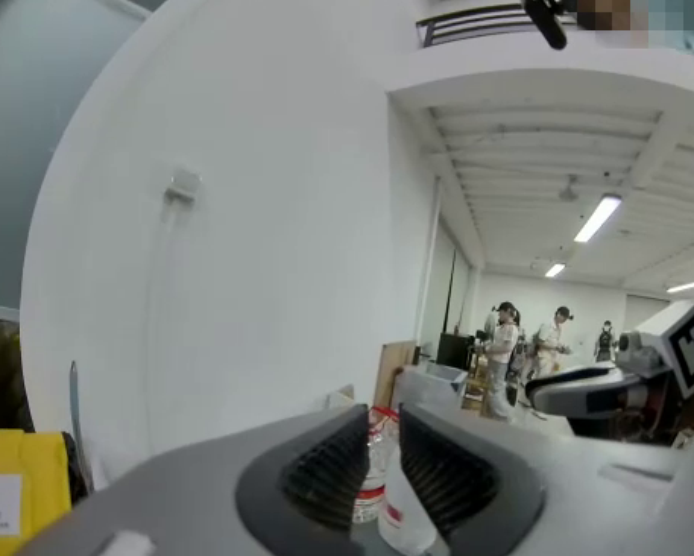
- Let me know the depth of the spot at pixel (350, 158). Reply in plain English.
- 1.14 m from the camera.
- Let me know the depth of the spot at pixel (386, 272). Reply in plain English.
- 1.54 m from the camera.
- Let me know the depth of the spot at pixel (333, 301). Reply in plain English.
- 1.14 m from the camera.
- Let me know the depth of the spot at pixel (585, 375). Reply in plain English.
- 0.15 m from the camera.
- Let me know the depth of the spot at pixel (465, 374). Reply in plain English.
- 1.68 m from the camera.
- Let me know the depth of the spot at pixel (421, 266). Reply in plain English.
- 2.05 m from the camera.
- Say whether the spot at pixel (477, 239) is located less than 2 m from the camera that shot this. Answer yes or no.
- no
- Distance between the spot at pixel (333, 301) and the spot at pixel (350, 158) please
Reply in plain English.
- Roughly 0.74 m in a straight line.
